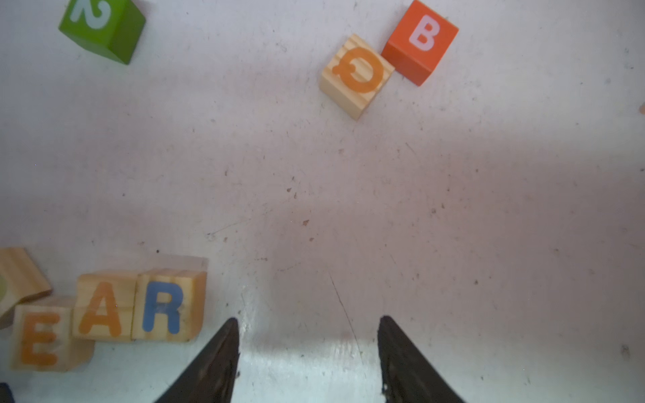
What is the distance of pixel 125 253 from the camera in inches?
5.18

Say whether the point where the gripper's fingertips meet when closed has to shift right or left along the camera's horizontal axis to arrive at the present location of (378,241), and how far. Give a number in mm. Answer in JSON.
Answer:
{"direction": "right", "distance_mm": 39}

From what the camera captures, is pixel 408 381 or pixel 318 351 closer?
pixel 408 381

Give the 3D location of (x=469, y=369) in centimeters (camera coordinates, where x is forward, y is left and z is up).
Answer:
(13.0, -9.1, -9.1)

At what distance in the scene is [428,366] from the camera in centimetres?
6.7

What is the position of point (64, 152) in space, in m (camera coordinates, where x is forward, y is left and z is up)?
(0.134, 0.148, 0.027)

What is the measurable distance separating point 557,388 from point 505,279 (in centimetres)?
6.3

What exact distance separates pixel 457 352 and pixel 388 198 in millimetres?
92

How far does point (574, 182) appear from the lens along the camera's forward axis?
13.7cm

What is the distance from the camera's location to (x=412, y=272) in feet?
0.436

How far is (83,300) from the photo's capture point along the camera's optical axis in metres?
0.118

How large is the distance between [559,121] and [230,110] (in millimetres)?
203

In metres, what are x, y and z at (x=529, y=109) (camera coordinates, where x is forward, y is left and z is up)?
(0.140, -0.136, 0.053)

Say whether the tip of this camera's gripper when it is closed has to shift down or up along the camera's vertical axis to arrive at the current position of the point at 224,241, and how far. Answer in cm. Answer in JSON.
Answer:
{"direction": "up", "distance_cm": 2.8}

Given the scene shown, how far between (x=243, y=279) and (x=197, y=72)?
120 millimetres

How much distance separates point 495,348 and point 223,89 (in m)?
0.216

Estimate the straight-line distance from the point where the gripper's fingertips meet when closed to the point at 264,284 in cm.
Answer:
4.6

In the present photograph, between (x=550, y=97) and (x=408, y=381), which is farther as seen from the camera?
(x=550, y=97)

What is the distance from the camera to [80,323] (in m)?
0.117

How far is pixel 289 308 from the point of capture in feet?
0.429

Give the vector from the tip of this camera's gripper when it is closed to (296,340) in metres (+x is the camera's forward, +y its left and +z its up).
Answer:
(0.035, 0.009, -0.024)

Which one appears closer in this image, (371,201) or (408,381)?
(408,381)

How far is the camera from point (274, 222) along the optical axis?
0.134 metres

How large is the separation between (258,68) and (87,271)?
0.495 ft

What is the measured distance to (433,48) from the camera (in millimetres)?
127
